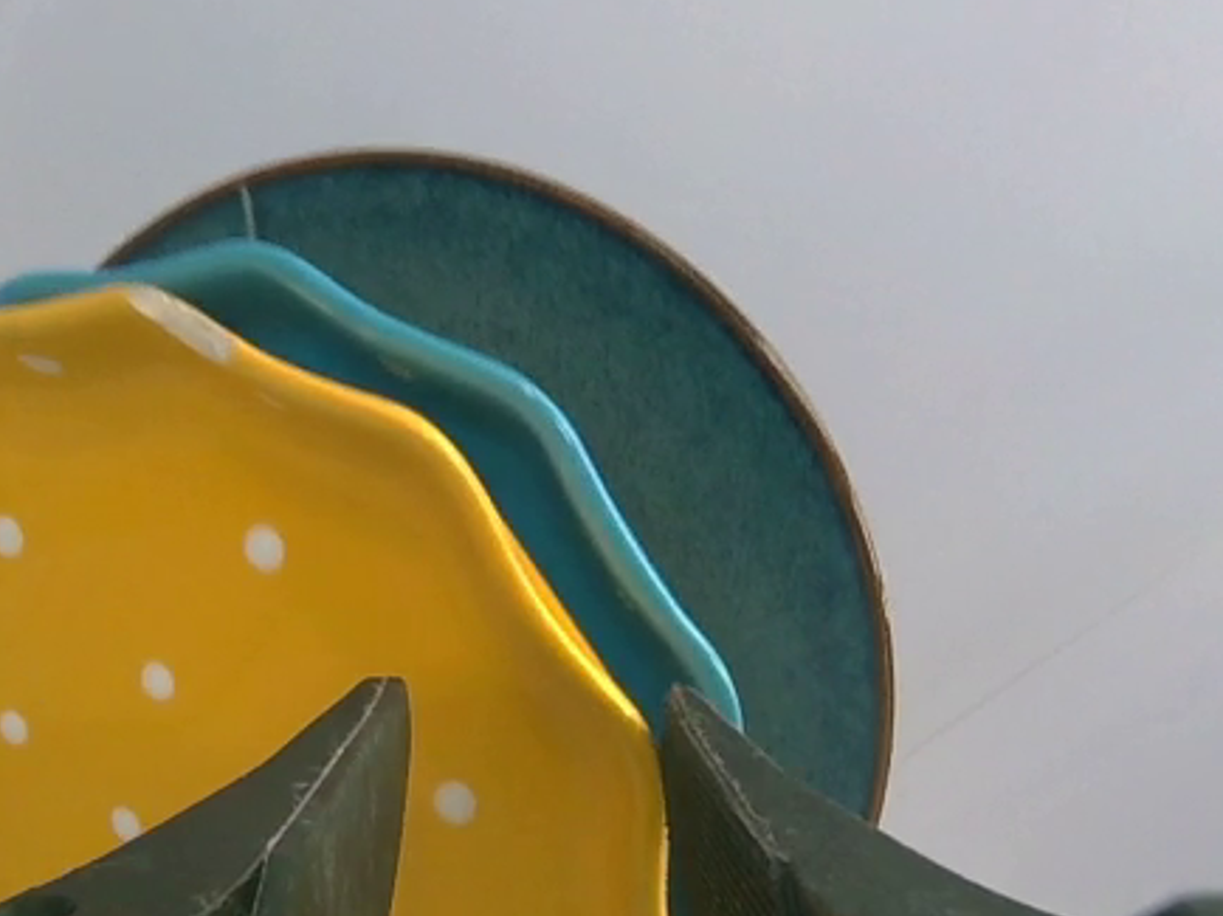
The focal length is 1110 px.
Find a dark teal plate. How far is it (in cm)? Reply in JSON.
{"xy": [717, 463], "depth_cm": 20.6}
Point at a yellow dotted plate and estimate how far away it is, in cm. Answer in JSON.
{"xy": [60, 556], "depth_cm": 19.1}
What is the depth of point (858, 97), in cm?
40.5
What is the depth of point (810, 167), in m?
0.423
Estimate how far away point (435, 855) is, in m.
0.177
